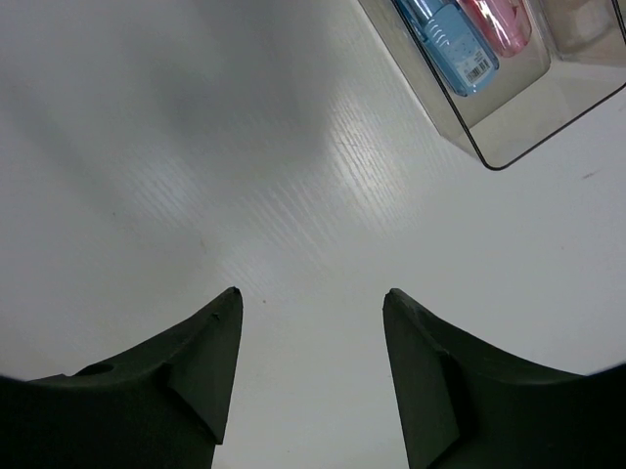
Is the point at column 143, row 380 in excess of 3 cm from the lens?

Yes.

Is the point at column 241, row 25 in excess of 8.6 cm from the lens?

Yes.

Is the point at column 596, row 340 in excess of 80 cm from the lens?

No.

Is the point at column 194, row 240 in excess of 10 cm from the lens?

Yes.

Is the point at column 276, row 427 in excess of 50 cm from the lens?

No.

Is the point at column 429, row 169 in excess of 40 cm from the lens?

No.

